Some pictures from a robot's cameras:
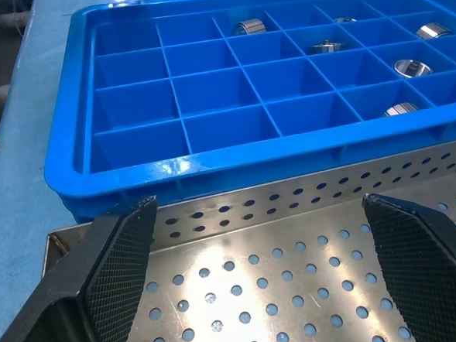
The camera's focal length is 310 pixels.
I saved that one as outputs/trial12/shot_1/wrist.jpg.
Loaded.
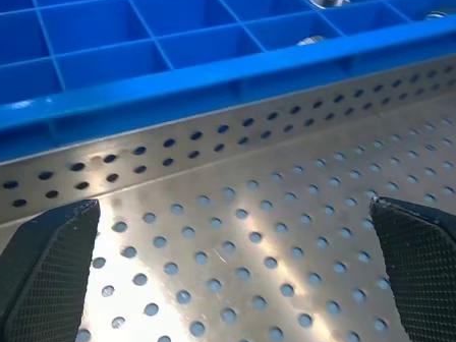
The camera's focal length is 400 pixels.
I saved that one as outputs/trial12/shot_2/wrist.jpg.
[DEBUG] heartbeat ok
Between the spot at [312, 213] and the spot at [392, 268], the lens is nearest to the spot at [392, 268].
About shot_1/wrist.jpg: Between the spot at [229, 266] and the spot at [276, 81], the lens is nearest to the spot at [229, 266].
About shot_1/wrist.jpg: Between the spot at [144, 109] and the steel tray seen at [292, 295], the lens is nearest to the steel tray seen at [292, 295].
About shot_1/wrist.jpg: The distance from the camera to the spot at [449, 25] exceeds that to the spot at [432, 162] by 3.9 inches.
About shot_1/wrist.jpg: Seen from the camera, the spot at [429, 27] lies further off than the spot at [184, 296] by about 5.1 inches.
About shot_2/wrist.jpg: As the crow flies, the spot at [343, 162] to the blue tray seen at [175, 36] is 5.1 inches.
